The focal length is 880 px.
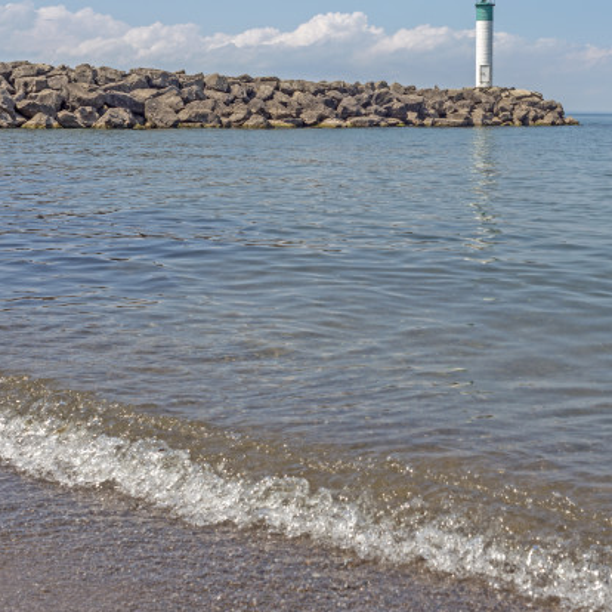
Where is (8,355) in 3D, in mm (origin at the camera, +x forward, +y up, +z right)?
(7229, -404, -2442)

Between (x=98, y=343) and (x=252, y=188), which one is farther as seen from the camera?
(x=252, y=188)

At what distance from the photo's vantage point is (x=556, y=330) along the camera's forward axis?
8237mm

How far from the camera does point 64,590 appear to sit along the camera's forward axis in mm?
3610

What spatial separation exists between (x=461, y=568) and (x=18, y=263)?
911cm

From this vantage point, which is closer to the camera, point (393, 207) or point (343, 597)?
point (343, 597)

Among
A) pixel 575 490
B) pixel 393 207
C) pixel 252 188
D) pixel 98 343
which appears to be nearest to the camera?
pixel 575 490

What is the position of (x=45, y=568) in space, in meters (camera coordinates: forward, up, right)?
(3.80, -1.11, -1.11)

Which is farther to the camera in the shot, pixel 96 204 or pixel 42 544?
pixel 96 204

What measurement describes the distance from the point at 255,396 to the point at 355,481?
59.2 inches

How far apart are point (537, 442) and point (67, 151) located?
110 feet

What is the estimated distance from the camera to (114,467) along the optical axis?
200 inches

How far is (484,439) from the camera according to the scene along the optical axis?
5498 mm

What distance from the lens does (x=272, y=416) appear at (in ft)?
19.2

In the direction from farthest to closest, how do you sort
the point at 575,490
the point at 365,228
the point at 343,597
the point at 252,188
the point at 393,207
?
the point at 252,188 → the point at 393,207 → the point at 365,228 → the point at 575,490 → the point at 343,597

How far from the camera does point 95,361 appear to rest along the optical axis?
23.2ft

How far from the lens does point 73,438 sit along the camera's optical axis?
550 centimetres

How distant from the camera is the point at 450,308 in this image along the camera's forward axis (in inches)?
360

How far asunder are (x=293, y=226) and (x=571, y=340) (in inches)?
325

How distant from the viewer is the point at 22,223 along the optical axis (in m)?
15.8

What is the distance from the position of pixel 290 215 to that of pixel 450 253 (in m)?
5.45

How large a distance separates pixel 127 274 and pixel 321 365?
4.74 m

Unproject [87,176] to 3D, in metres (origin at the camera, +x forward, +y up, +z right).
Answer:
(25.60, 3.79, -6.40)
